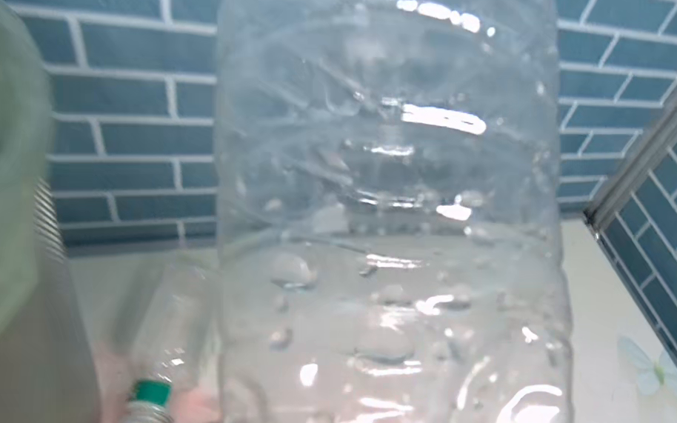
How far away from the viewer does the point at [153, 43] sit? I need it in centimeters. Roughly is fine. The camera is 46 cm from the point at [153, 43].
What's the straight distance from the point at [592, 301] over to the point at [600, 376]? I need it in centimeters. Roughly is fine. It's about 12 cm.
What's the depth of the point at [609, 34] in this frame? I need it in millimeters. 581 mm, roughly.
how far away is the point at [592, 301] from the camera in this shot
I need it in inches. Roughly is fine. Roughly 26 in.
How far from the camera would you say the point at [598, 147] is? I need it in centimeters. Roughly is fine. Depth: 72 cm.
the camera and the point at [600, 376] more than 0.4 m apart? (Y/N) Y
